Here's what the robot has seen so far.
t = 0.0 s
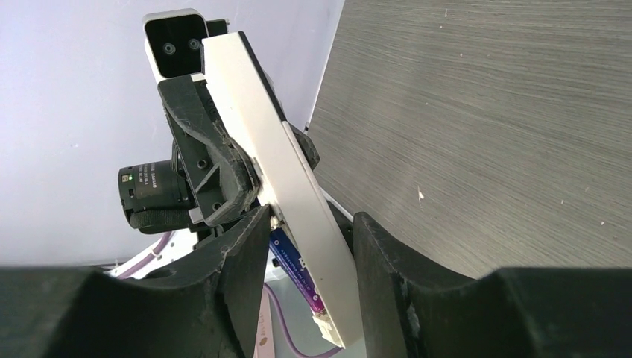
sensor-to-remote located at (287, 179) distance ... 0.140 m
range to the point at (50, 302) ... 0.032 m
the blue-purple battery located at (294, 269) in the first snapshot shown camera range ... 0.142 m
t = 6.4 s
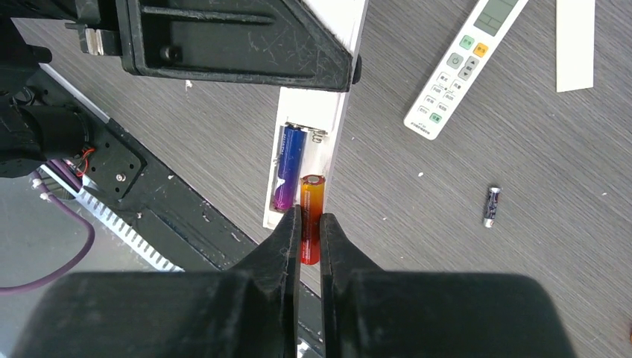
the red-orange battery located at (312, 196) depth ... 0.134 m
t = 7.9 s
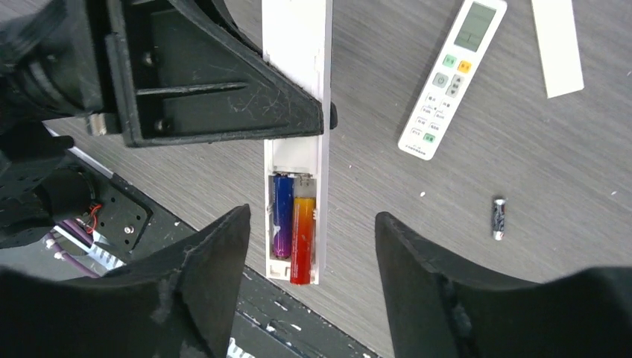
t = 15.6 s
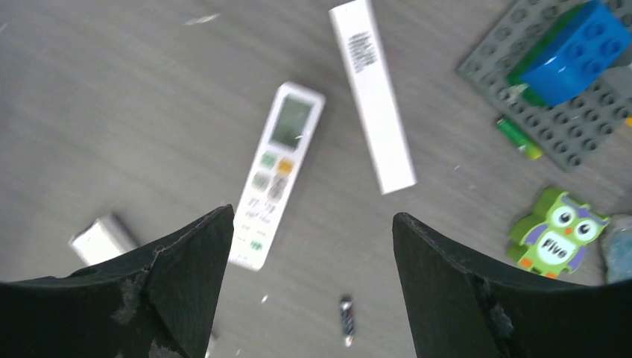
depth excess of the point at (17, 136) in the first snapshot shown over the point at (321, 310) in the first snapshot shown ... 0.379 m
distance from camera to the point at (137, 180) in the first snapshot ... 0.283 m
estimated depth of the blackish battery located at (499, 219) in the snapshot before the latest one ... 0.320 m
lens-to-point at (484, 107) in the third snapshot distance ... 0.308 m
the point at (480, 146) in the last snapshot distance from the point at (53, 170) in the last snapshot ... 0.361 m
